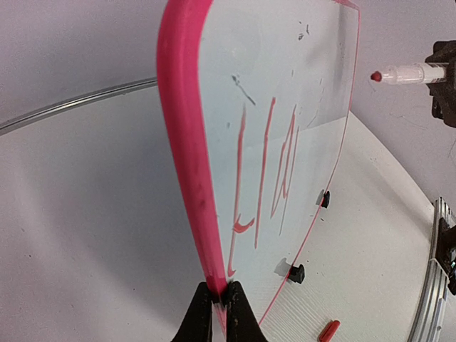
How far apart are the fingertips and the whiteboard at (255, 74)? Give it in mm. 84
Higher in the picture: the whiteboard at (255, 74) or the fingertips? the whiteboard at (255, 74)
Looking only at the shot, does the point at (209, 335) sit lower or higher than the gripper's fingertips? lower
